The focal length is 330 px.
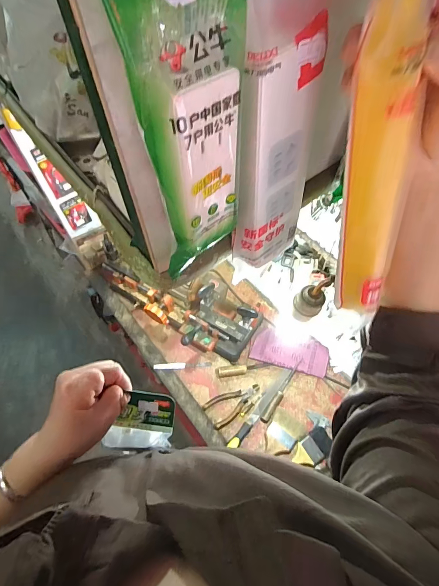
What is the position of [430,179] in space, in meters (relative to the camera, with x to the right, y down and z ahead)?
(0.151, -0.081, 0.237)

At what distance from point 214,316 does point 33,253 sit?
1643 mm

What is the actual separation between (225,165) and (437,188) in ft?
0.52

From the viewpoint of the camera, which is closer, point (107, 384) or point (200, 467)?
point (200, 467)

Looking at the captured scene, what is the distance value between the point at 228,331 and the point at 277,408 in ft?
0.77

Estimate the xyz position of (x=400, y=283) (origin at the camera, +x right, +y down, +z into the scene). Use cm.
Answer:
(15.6, -0.8, 28.5)

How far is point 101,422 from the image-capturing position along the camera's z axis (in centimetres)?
32.5

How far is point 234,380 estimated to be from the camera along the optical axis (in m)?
0.90

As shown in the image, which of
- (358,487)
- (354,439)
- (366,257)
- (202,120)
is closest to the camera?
(202,120)

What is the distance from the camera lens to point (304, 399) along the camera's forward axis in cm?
87.3

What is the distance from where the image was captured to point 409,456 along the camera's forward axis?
0.25 metres

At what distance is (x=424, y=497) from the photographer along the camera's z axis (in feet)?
0.76

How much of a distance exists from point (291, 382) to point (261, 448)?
181 millimetres

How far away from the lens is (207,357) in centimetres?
92.9

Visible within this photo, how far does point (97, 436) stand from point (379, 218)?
315mm

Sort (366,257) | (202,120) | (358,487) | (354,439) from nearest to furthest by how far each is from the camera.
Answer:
1. (202,120)
2. (366,257)
3. (358,487)
4. (354,439)

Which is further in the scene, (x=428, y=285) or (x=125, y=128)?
(x=428, y=285)

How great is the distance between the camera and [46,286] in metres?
1.85

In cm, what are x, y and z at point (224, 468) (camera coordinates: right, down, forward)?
(0.5, 15.1, 28.6)

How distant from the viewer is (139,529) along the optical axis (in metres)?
0.21

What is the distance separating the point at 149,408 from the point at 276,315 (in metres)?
0.65

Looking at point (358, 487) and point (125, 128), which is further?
point (358, 487)

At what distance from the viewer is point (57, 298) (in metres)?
1.79
